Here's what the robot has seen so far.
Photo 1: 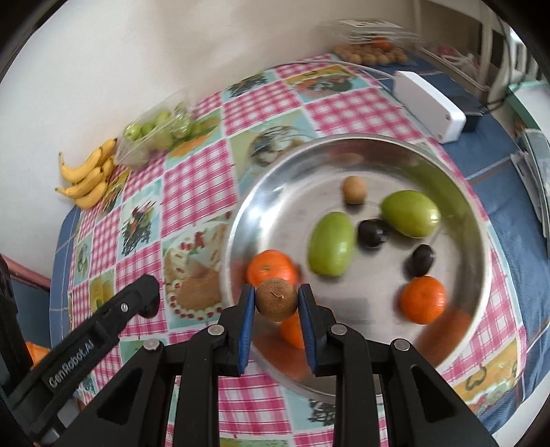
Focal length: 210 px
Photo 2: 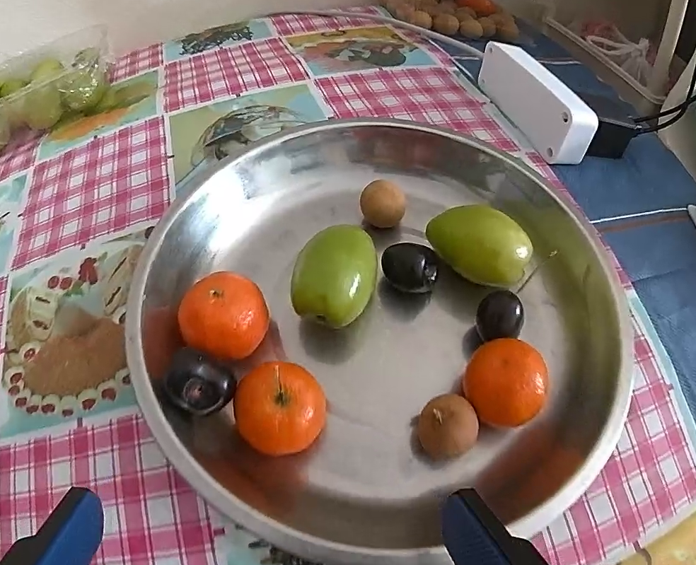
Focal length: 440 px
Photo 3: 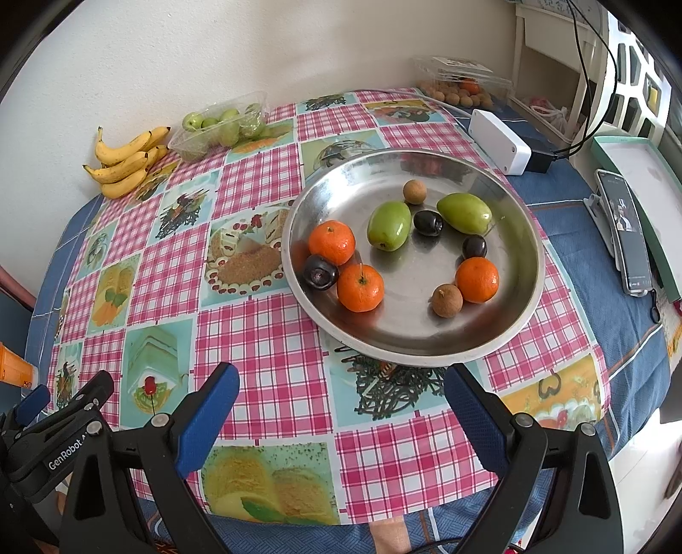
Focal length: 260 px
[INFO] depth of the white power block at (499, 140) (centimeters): 25.5
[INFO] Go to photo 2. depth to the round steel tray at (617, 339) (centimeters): 17.3
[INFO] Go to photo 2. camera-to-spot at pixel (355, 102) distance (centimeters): 32.2
